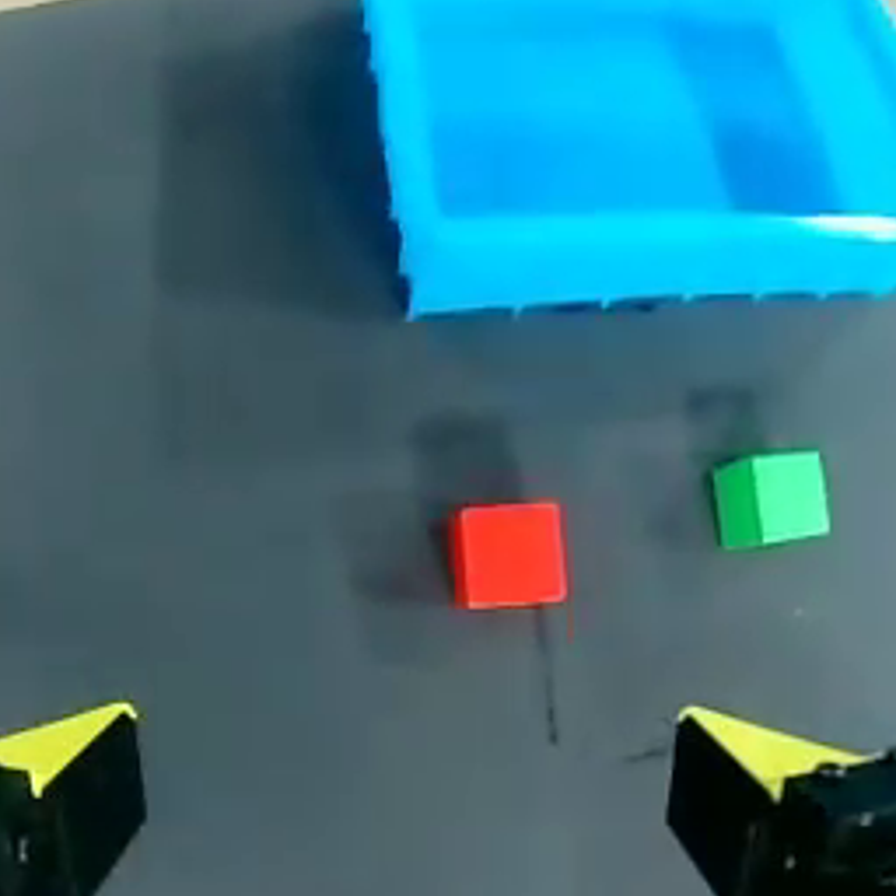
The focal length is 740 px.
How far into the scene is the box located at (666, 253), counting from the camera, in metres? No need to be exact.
Somewhere near 0.21 metres.
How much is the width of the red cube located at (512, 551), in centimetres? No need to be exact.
Looks like 3 centimetres.
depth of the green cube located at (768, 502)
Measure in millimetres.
It's about 222 millimetres away.
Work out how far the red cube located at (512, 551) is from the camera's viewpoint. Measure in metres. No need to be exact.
About 0.21 metres.
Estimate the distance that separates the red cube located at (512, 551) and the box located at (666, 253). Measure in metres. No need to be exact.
It comes to 0.10 metres.
